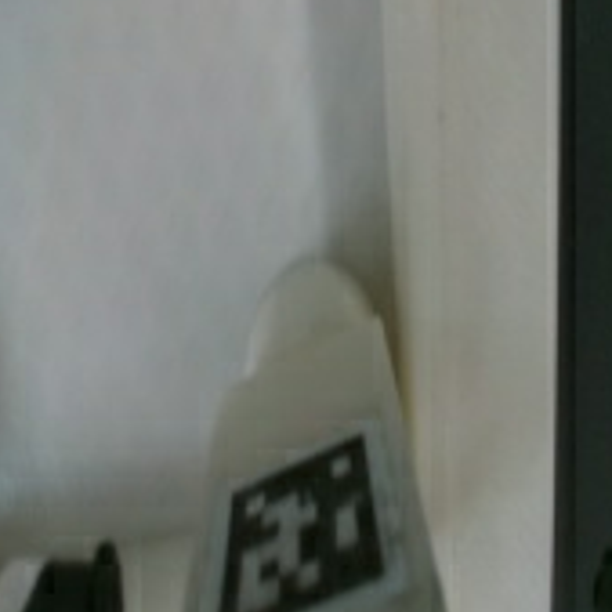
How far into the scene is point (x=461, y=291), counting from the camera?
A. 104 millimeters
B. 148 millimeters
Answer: A.
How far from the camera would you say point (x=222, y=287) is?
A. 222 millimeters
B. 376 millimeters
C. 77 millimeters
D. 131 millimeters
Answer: D.
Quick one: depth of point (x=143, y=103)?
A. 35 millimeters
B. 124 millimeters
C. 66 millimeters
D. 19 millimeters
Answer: B.
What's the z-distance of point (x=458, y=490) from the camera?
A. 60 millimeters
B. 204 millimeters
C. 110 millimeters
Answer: C.
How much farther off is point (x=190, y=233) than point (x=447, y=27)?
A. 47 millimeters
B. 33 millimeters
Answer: B.
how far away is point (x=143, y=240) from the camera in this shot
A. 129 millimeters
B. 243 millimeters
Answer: A.
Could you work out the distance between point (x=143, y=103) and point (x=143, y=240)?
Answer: 17 millimeters
